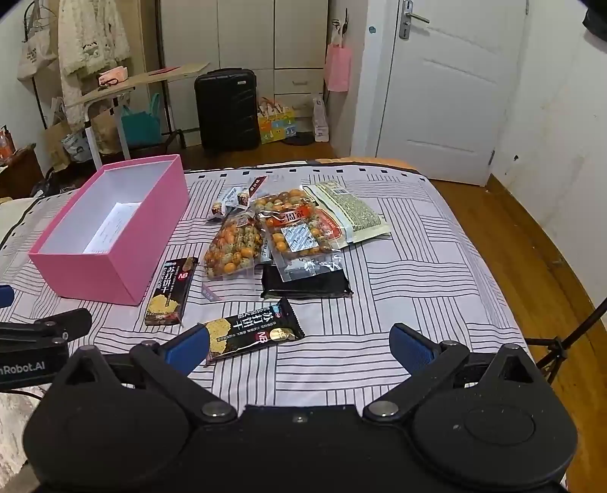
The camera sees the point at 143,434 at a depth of 1.7 in.
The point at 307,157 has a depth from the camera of 66.2 in.
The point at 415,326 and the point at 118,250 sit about 16.4 in from each other.
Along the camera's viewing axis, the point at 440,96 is 46.3 in out.
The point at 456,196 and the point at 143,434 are 70.9 in apart.
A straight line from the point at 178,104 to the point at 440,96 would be 62.5 in long.
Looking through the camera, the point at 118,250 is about 12.7 in away.
